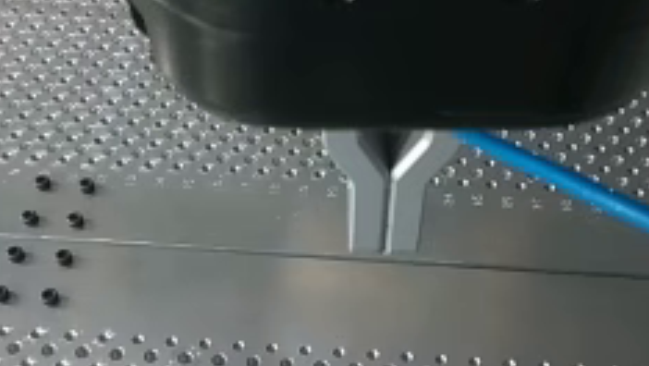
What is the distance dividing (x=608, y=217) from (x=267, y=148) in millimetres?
240

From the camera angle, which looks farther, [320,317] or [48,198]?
[48,198]

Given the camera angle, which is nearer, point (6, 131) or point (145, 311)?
point (145, 311)

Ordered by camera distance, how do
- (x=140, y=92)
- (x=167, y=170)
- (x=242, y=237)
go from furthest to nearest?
(x=140, y=92) > (x=167, y=170) > (x=242, y=237)

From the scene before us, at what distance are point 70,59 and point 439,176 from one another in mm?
303

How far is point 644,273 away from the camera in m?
0.54

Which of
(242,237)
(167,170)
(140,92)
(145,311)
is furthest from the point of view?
(140,92)

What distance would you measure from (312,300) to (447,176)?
0.463ft

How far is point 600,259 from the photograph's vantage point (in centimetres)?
54.6

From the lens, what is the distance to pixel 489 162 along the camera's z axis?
60.2 centimetres

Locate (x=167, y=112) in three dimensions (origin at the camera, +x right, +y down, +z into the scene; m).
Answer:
(-0.116, -0.053, 0.626)

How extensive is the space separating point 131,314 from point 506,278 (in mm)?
234

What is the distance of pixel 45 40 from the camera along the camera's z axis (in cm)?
67.6

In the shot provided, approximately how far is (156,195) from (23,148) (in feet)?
0.35

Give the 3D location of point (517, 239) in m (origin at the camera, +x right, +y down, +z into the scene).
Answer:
(0.127, 0.037, 0.554)

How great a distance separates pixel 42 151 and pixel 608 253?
39.3cm

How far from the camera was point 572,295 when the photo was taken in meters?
0.53

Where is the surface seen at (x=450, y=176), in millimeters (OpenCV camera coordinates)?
(89, -5, 590)

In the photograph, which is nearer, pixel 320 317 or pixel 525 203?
pixel 320 317

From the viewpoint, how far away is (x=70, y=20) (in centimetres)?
69.3

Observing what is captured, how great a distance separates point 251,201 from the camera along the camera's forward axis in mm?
572

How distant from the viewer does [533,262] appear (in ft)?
1.78

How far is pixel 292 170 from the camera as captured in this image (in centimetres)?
59.1
